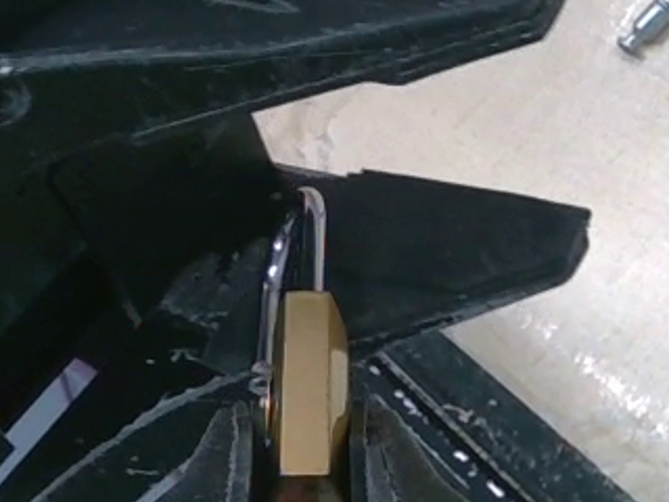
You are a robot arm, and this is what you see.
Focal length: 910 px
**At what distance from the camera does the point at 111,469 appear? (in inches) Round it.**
That's 7 in.

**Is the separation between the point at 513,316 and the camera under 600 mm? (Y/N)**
Y

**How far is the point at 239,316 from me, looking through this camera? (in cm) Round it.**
Approximately 18 cm.

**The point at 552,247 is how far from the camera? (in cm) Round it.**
About 17 cm from the camera.

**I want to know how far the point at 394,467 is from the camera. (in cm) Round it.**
Around 10 cm.

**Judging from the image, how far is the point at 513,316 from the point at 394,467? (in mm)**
Just about 287 mm.

